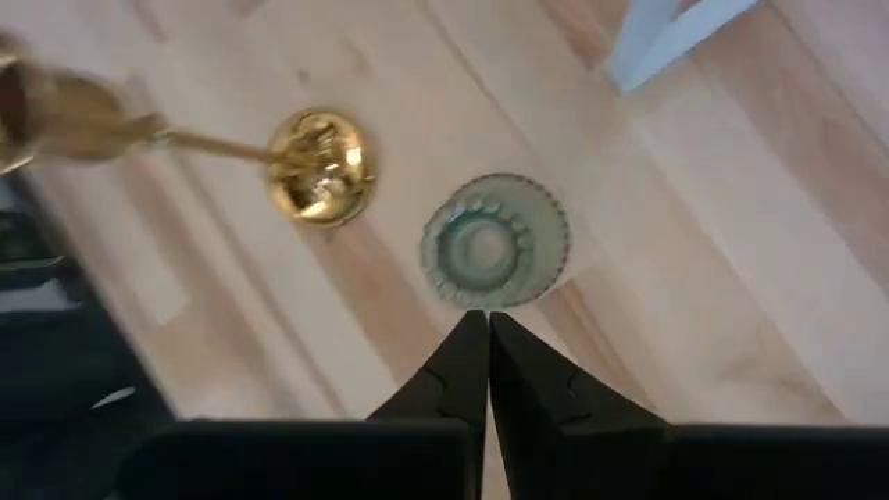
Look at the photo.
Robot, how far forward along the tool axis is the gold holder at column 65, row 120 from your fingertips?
about 0.044 m
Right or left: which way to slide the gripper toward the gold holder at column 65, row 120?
left
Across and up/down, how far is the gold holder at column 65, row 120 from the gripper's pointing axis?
left 0.125 m / up 0.046 m
